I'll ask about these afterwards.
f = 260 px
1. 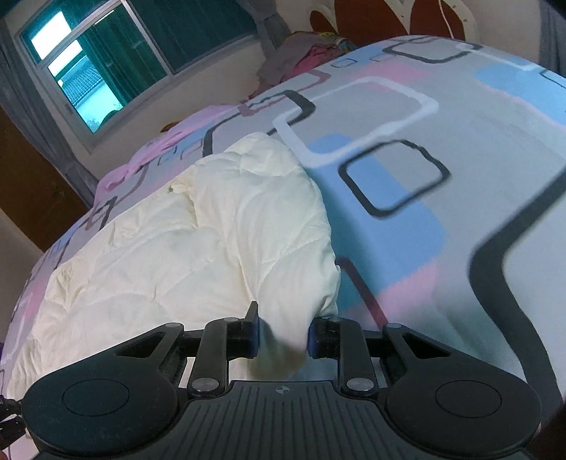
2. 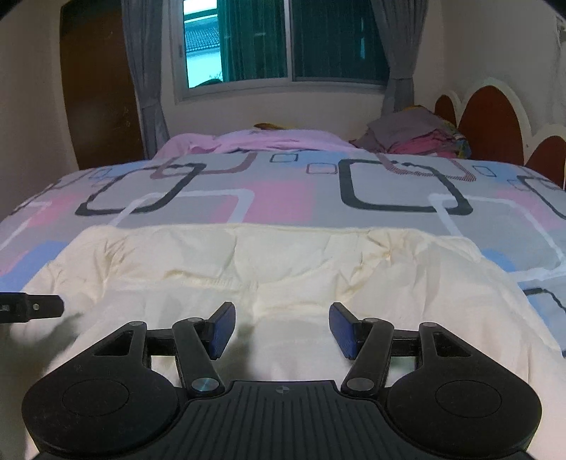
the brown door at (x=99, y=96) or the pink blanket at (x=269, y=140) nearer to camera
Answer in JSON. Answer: {"value": "pink blanket"}
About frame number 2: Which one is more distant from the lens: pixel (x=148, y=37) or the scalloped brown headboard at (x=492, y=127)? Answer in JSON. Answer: {"value": "pixel (x=148, y=37)"}
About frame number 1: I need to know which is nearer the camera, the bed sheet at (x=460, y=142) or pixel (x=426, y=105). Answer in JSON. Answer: {"value": "bed sheet at (x=460, y=142)"}
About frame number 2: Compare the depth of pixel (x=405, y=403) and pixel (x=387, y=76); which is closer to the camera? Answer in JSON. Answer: {"value": "pixel (x=405, y=403)"}
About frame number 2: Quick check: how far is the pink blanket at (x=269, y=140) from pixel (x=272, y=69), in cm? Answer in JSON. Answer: {"value_cm": 127.0}
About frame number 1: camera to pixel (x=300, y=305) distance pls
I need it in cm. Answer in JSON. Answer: {"value_cm": 12.0}
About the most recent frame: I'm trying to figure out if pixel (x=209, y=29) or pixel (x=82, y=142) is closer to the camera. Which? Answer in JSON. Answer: {"value": "pixel (x=209, y=29)"}
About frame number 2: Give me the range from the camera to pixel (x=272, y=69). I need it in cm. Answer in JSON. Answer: {"value_cm": 165.3}
